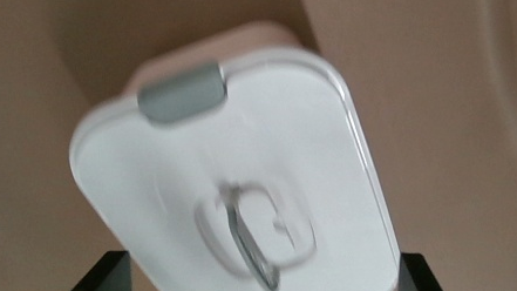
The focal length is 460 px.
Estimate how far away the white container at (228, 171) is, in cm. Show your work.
Physical size ≈ 23.6 cm
Opposite edges: (117, 236), (369, 152)
Apparent size = sqrt((369 - 117)^2 + (236 - 152)^2) = 266 px
Distance from the camera = focal length * physical size / apparent size = 460 * 23.6 / 266 = 40.8 cm
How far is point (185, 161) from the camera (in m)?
0.373
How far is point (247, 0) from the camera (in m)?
0.467
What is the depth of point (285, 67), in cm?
33.5
